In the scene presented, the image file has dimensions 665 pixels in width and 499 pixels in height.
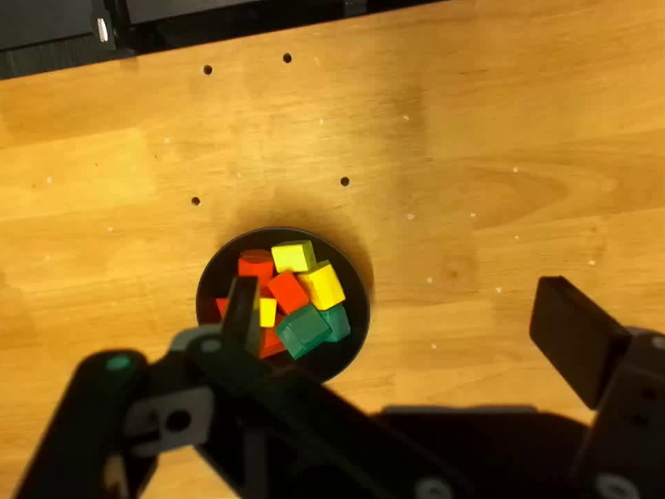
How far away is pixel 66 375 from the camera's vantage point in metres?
0.60

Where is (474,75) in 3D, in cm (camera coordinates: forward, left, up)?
(48.9, -13.4, 16.5)

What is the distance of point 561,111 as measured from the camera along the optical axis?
0.49m

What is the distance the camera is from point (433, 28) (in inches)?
18.93

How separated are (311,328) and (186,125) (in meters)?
0.24

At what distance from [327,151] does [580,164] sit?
0.806 feet

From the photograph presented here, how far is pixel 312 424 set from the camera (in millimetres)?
83

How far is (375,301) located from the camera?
21.91 inches

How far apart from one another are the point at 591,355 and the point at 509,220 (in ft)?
1.35

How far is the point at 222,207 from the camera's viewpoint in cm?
53.7

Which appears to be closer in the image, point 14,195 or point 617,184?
point 617,184

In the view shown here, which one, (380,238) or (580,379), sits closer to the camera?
(580,379)

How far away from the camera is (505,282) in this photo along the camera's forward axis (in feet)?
1.78

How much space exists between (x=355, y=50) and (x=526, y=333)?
1.129ft

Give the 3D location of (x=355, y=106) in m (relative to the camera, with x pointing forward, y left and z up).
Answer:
(0.503, -0.022, 0.141)

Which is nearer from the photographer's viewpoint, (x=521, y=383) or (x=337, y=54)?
(x=337, y=54)

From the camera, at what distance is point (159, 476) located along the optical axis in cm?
63.6

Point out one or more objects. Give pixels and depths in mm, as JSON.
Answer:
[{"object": "blocks", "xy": [289, 291], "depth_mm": 511}]
